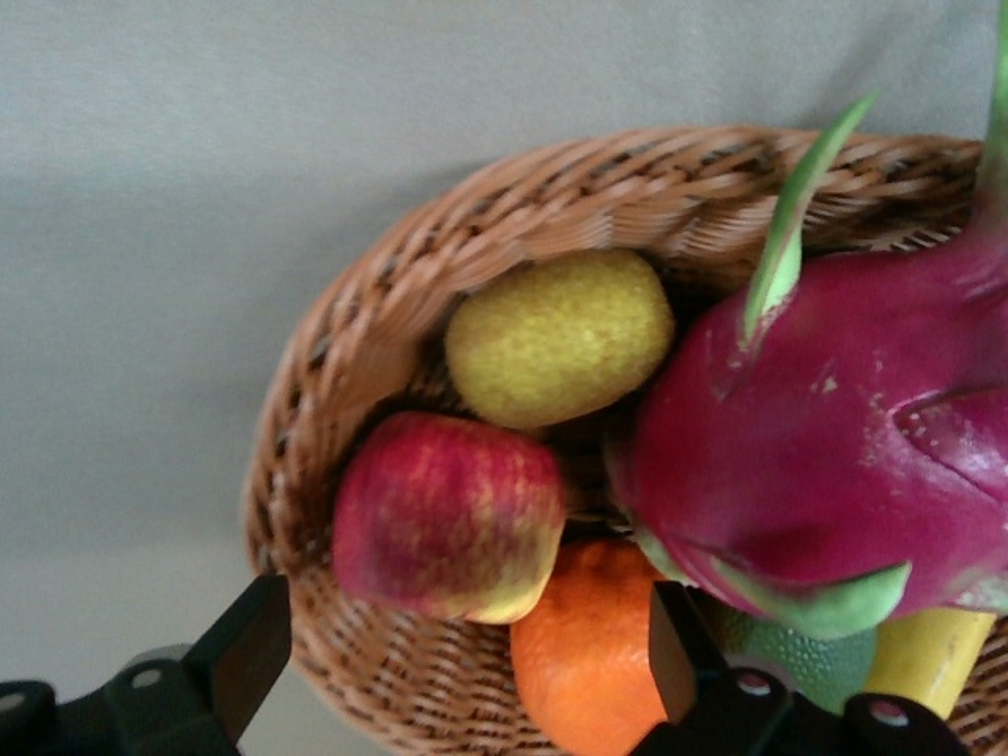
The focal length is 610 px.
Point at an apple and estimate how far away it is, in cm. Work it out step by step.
Pixel: (449, 515)
Edge pixels: (337, 495), (559, 541)
Apparent size = √((559 - 337)² + (541 - 495)²) = 227 px
Real size ≈ 6.7 cm
Distance from the camera = focal length · real size / apparent size = 610 · 6.7 / 227 = 18.0 cm
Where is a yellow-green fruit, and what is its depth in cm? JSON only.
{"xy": [561, 334], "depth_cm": 15.8}
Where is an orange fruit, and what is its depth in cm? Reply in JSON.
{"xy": [589, 668], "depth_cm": 19.5}
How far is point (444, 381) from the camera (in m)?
0.21
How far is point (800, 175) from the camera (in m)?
0.14
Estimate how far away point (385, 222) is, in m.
0.21
